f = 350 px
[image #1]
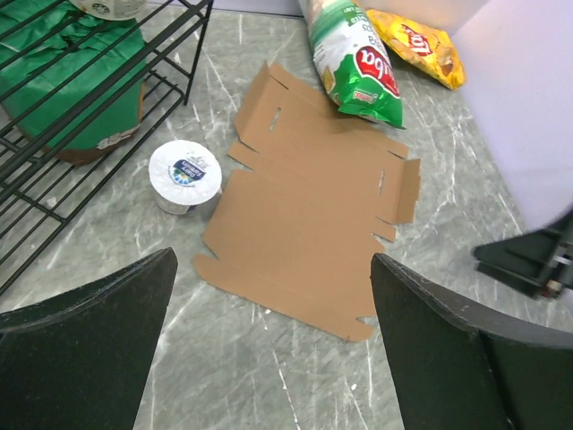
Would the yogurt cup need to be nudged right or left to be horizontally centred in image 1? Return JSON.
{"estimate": "right"}
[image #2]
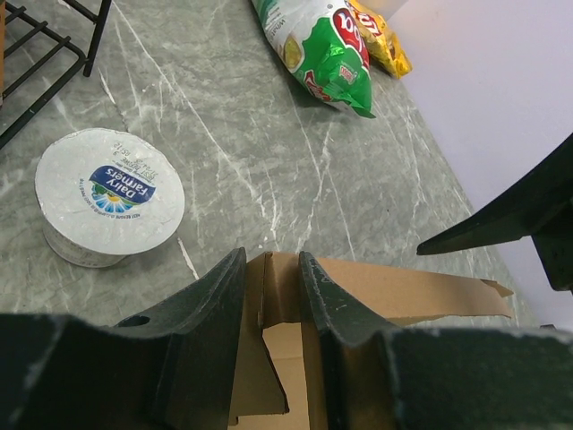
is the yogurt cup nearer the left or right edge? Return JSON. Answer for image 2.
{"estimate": "left"}
